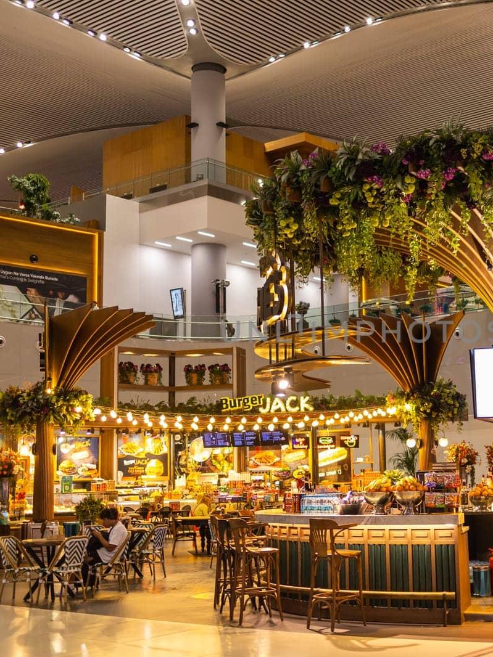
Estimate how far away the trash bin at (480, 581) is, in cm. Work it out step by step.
Edges: (478, 560), (481, 596)
Real span ≈ 35.4 cm
Span in pixels = √((481 - 478)² + (596 - 560)²) = 36 px
Focal length ≈ 870 px
Distance from the camera = focal length · real span / span in pixels = 870 · 35.4 / 36 = 855.5 cm
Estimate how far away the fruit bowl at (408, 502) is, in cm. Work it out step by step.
Edges: (393, 494), (424, 494)
Real span ≈ 28.2 cm
Span in pixels = 424 - 393 = 31 px
Distance from the camera = focal length · real span / span in pixels = 870 · 28.2 / 31 = 791.4 cm
